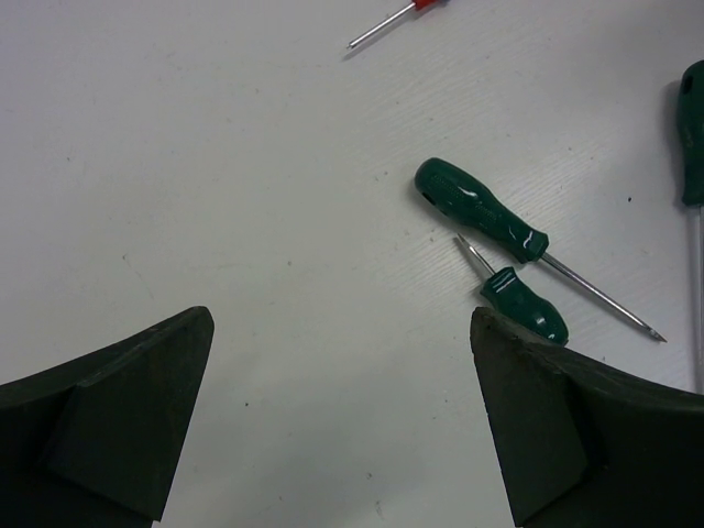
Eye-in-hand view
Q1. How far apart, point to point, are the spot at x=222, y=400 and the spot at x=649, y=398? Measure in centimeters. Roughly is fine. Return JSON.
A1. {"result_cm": 27}

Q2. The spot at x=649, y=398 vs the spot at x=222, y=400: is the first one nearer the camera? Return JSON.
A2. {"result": true}

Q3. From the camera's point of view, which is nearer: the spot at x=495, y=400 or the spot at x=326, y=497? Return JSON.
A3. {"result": "spot at x=495, y=400"}

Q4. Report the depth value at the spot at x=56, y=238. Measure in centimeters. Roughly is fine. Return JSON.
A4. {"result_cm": 32}

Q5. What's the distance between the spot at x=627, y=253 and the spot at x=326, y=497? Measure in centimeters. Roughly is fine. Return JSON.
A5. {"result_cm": 26}

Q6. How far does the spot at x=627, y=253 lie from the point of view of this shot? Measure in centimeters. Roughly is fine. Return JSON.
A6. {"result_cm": 29}

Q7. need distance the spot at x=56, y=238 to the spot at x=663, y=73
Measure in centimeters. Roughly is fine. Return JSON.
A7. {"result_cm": 46}

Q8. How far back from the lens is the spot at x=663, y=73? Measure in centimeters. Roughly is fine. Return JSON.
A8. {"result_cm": 30}

